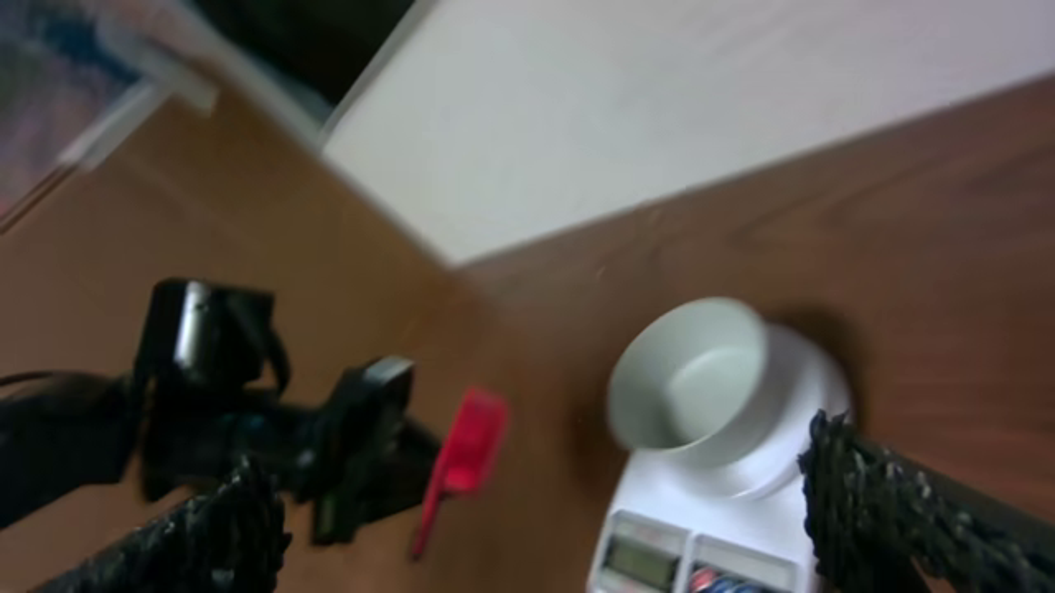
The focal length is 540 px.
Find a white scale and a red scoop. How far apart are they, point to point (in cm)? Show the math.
White scale: at (704, 532), depth ≈ 34.2 cm
Red scoop: at (459, 470), depth ≈ 32.5 cm
Offset in the image plane ≈ 16.2 cm
Depth offset = 34.2 - 32.5 = 1.7 cm
Straight-line distance = sqrt(offset in the image plane^2 + depth offset^2) = sqrt(16.2^2 + 1.7^2) = 16.3 cm
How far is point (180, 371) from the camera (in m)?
0.308
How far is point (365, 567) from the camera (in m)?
0.641
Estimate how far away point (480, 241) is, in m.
1.022
